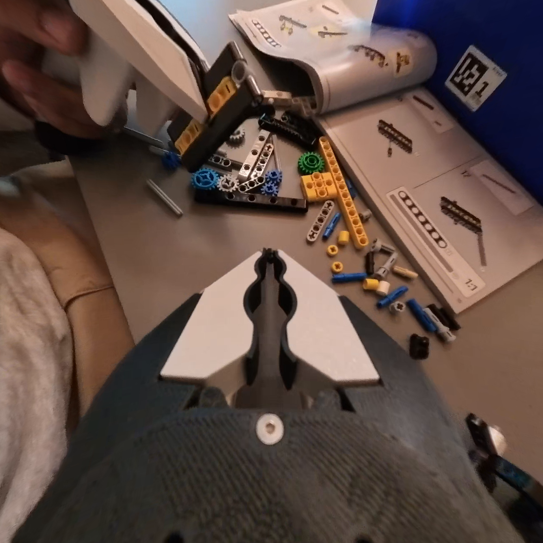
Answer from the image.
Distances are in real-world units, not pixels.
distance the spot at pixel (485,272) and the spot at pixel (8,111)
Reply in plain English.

roughly 35.6 centimeters

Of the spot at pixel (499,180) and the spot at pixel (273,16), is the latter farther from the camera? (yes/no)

Yes.

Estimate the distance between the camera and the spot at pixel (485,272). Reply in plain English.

About 16.6 centimeters from the camera.

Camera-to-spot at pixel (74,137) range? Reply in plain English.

The spot at pixel (74,137) sits about 17.2 centimeters away.

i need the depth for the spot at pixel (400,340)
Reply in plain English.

About 15.3 centimeters.

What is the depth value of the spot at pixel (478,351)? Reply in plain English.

15.3 centimeters, roughly.

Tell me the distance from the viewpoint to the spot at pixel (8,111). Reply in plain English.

Approximately 15.7 centimeters.

